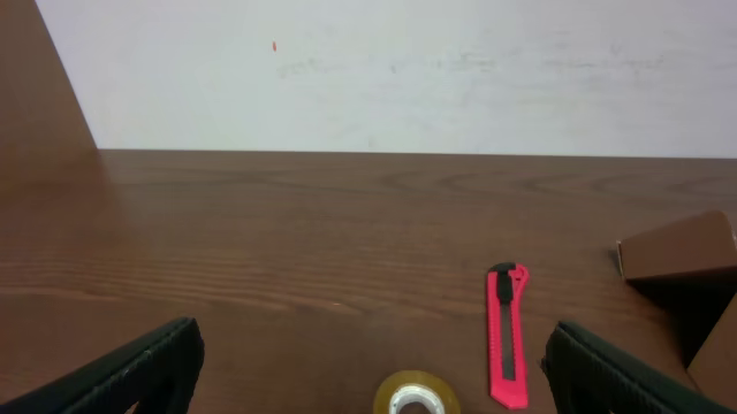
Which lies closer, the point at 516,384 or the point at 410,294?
the point at 516,384

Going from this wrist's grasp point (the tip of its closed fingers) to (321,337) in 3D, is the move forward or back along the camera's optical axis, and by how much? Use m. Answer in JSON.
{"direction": "forward", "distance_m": 0.207}

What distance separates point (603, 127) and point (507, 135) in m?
0.139

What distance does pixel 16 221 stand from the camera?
1.532ft

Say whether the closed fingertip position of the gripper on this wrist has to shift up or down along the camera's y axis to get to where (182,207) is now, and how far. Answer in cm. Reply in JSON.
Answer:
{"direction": "up", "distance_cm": 3.4}

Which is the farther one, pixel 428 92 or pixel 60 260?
pixel 428 92

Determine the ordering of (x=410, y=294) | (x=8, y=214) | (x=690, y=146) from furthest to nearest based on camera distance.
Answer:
(x=690, y=146), (x=8, y=214), (x=410, y=294)

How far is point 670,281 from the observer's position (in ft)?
1.002

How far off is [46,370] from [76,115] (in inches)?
19.13

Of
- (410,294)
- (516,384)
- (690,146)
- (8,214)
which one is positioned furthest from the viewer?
(690,146)

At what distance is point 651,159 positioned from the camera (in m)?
0.569

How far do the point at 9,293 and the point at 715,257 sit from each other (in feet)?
1.917

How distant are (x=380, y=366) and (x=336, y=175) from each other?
326mm

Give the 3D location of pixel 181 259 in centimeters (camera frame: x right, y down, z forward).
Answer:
(-20.1, 5.5, 39.5)

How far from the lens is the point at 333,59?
526 mm

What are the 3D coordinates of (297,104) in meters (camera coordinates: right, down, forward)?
(-0.111, -0.158, 0.567)

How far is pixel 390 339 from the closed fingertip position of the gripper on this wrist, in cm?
21.6

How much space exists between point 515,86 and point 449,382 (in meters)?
0.422

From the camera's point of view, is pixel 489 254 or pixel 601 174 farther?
pixel 601 174

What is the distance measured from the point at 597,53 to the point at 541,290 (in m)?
0.353

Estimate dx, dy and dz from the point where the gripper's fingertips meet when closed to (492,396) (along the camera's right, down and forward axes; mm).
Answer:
(84, 95, 158)

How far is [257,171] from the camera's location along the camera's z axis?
567 mm

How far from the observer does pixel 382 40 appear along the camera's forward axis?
19.95 inches

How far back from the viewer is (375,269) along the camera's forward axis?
0.372 metres

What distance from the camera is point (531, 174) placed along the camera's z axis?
1.765 feet

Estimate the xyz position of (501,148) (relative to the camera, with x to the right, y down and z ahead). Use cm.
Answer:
(20.3, -9.2, 58.1)

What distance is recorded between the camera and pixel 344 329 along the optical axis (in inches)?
12.16
